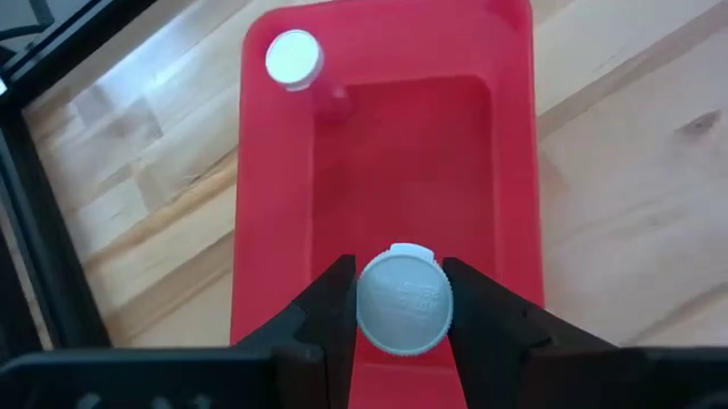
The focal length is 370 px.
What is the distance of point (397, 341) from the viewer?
95mm

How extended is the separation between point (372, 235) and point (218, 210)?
0.345ft

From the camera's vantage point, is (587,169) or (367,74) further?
(367,74)

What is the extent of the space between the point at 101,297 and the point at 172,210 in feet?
0.270

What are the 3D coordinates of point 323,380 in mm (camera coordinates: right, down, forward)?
(-7, 29, 62)

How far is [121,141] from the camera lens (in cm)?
26.7

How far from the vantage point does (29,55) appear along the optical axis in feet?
0.897

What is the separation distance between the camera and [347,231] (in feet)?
0.720

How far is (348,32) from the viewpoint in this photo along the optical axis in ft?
0.574

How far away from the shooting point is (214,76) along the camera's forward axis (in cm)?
25.3

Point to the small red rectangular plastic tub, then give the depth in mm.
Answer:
[387, 170], 217 mm

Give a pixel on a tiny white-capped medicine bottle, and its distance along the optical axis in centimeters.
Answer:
[405, 301], 9.5 centimeters

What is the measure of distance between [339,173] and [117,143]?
0.571 feet

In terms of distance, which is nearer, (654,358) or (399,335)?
(654,358)

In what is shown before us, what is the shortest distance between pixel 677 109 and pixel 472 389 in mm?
190

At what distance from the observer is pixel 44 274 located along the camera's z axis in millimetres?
251

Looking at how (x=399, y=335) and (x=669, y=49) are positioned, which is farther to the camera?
(x=669, y=49)

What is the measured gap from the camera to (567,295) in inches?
7.41

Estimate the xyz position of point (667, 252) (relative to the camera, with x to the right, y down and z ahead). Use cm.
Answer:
(14.8, 2.2, 17.9)
